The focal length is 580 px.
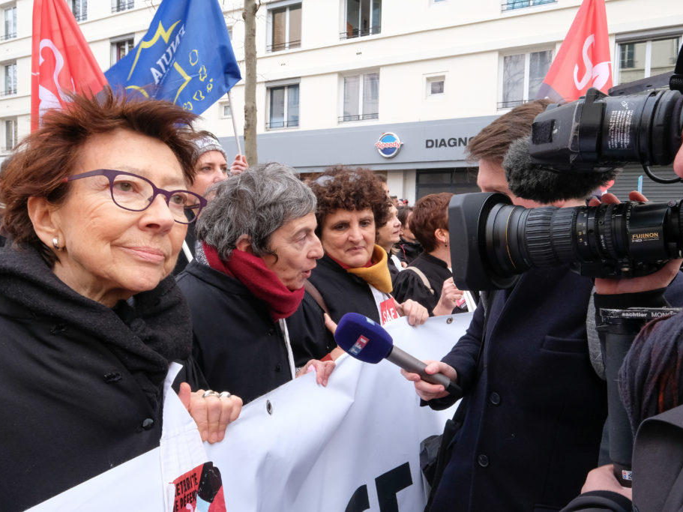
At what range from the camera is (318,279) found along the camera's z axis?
2850 millimetres

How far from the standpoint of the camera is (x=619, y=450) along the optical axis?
126 cm

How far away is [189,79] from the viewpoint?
4382 millimetres

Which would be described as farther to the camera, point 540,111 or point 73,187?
point 540,111

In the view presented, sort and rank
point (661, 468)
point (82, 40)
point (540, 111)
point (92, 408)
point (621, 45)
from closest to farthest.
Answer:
point (661, 468)
point (92, 408)
point (540, 111)
point (82, 40)
point (621, 45)

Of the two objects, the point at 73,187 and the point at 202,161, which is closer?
the point at 73,187

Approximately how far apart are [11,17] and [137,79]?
22918 millimetres

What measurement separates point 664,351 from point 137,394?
115 centimetres

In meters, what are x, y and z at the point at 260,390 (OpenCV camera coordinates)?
(-0.30, 0.49, 2.11)

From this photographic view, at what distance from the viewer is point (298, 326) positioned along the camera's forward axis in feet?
8.29

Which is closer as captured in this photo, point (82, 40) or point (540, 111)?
point (540, 111)

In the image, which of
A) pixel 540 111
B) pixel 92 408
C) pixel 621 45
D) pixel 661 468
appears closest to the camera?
pixel 661 468

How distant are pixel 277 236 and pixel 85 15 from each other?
21915mm

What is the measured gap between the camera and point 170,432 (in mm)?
1399

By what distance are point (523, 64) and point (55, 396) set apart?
48.3ft

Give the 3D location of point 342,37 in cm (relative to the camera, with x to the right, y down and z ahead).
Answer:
(2, -623, 1644)

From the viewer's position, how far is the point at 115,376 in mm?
1351

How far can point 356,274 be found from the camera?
9.76ft

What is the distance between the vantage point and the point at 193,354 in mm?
2011

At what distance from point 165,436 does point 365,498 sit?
0.93 m

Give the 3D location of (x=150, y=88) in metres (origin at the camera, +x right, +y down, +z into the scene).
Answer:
(-0.77, -0.67, 2.30)

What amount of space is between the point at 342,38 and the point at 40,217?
16.2 m

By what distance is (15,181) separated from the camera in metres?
1.46
